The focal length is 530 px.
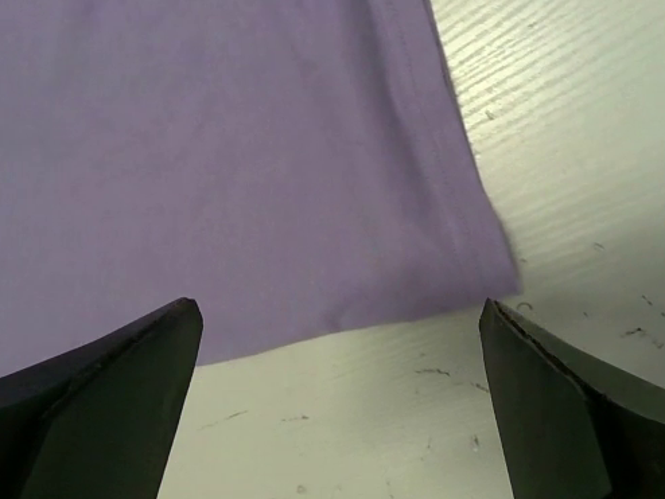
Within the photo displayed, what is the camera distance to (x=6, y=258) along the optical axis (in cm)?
32.8

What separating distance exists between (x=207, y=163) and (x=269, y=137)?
0.037 meters

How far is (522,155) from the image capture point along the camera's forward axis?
0.672ft

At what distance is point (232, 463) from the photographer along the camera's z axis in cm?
29.1

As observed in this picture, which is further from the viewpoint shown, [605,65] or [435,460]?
[435,460]

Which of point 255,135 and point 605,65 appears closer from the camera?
point 605,65

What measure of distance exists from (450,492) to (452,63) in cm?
19.2

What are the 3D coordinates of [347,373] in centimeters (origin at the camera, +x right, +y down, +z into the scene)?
(0.8, 5.9, 25.2)

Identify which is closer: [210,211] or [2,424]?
[2,424]

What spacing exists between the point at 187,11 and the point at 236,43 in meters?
0.031

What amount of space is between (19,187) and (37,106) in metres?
0.050

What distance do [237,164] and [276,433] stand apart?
13.9 cm

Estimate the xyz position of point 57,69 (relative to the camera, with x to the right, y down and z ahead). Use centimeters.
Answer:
(-14.8, -9.8, 29.2)

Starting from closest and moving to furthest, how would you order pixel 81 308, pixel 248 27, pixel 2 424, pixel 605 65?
1. pixel 2 424
2. pixel 605 65
3. pixel 248 27
4. pixel 81 308

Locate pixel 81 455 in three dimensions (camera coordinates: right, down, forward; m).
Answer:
(-0.042, 0.034, 0.089)

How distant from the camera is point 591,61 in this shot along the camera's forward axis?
18.9 centimetres

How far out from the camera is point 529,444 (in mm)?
108

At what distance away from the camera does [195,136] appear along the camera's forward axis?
0.262 meters

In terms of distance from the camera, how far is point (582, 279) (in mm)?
203

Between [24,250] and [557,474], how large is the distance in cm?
32.2

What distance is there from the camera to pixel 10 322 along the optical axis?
332 mm

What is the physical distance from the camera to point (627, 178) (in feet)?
0.626

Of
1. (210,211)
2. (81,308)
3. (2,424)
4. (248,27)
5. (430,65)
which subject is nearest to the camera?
(2,424)
